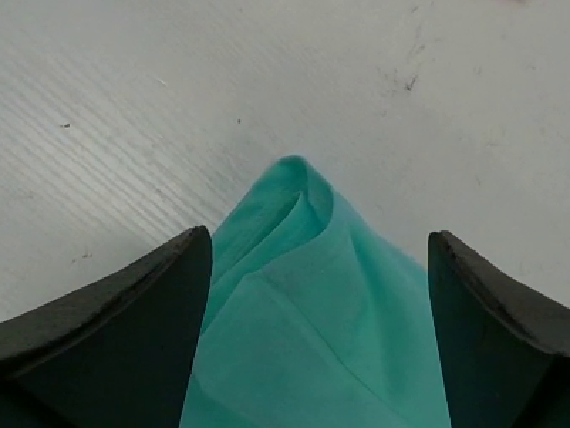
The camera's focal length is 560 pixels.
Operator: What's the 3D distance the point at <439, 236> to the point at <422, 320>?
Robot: About 13.5 cm apart.
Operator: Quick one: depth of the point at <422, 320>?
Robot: Looks like 26.4 cm.
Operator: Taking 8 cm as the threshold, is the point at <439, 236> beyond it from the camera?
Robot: Yes.
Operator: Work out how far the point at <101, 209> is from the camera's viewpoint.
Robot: About 24.9 cm.
